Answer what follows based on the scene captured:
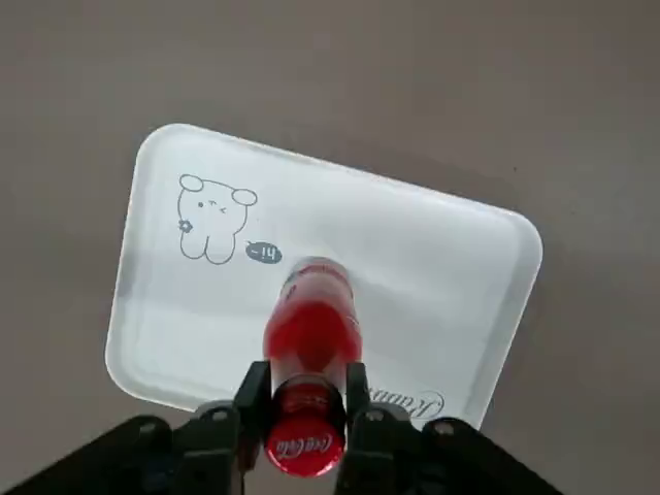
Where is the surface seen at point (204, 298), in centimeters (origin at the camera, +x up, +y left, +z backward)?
(-3.6, 10.1, -31.8)

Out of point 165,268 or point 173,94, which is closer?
point 173,94

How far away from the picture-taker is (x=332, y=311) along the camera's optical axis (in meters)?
0.20

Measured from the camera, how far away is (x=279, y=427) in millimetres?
133

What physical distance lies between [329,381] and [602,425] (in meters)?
0.31

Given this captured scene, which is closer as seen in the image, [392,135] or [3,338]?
[392,135]

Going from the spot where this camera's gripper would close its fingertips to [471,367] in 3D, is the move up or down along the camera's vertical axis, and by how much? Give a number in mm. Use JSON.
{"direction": "down", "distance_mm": 42}

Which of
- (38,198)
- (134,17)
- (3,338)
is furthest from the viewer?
(3,338)

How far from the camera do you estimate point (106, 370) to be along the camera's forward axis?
1.092 feet

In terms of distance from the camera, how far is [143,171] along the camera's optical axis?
0.30 metres

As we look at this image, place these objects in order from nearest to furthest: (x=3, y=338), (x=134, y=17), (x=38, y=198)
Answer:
(x=134, y=17)
(x=38, y=198)
(x=3, y=338)

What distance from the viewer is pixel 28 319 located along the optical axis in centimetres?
32.5

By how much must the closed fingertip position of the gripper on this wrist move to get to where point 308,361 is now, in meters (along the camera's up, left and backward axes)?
(0.005, 0.001, -0.014)

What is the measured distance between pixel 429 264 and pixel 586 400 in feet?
0.59

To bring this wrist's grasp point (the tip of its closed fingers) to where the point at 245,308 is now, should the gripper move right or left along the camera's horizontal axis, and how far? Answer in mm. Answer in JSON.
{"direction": "left", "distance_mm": 60}

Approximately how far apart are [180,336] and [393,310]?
173 mm

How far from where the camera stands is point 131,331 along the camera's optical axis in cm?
32.4

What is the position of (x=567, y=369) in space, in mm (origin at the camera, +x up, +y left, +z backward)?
(-96, -194, -326)

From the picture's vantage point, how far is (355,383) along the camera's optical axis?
130mm

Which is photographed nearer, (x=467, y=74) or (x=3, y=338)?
(x=467, y=74)

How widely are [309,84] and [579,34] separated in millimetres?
193

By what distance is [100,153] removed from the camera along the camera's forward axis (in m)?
0.30

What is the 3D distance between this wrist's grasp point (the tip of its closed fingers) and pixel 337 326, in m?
0.04

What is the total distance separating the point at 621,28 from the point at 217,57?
0.29m

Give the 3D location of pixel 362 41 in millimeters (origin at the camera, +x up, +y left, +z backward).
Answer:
(150, -22, -282)

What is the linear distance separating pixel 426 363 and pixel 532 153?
0.18 metres

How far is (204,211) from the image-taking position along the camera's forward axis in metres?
0.30
